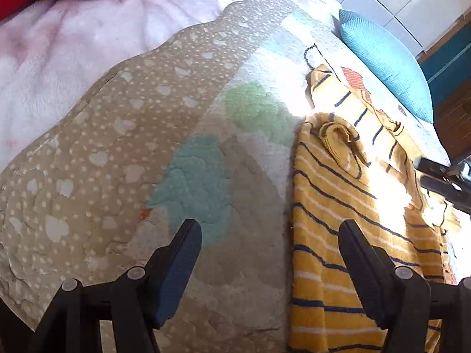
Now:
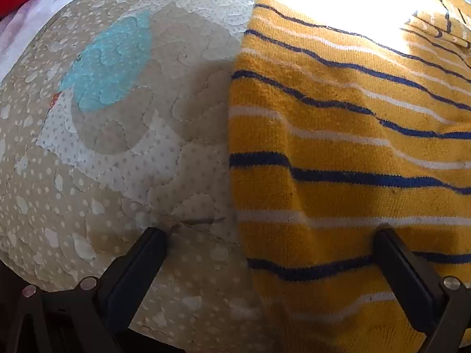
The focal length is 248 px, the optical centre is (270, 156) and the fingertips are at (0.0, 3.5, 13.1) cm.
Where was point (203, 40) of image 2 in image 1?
[262, 196]
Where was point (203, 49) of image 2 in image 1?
[264, 206]
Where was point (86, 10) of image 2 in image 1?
[151, 90]
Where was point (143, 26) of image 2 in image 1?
[216, 160]
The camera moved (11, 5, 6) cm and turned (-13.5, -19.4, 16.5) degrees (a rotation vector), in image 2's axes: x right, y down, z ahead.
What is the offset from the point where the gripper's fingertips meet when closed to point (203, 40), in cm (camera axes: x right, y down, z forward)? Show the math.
Match in image 1: (262, 196)
Lens distortion: large, but it has little effect on this depth
With the camera's turn undone = (262, 196) rotated by (13.5, 19.4, -16.5) degrees = (351, 126)
Shift in x = 351 - 203 = 148 px
Pixels from centre = 351 - 270 = 81 px
Depth = (focal length · move right - pixels from centre · move ahead) / shift = (248 · 11 - 81 · 6) / 148 = (2728 - 486) / 148 = 2242 / 148 = 15.1 cm
Right of the camera ≈ -4.5 cm
Down from the camera ≈ -7.9 cm
Offset = (right, down, depth) - fingertips = (-4.5, -7.9, 15.1) - (0.0, 3.5, 13.1) = (-4.5, -11.4, 2.0) cm
Between the fingers? no
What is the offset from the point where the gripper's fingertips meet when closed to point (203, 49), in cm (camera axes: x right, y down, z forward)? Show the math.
Match in image 1: (264, 206)
Lens distortion: large, but it has little effect on this depth
With the camera's turn undone = (264, 206) rotated by (13.5, 19.4, -16.5) degrees = (356, 135)
Shift in x = 356 - 203 = 153 px
Pixels from centre = 356 - 270 = 86 px
Depth = (focal length · move right - pixels from centre · move ahead) / shift = (248 · 11 - 86 · 6) / 153 = (2728 - 516) / 153 = 2212 / 153 = 14.5 cm
Right of the camera ≈ -4.3 cm
Down from the camera ≈ -6.9 cm
Offset = (right, down, depth) - fingertips = (-4.3, -6.9, 14.5) - (0.0, 3.5, 13.1) = (-4.3, -10.4, 1.4) cm
Between the fingers? no
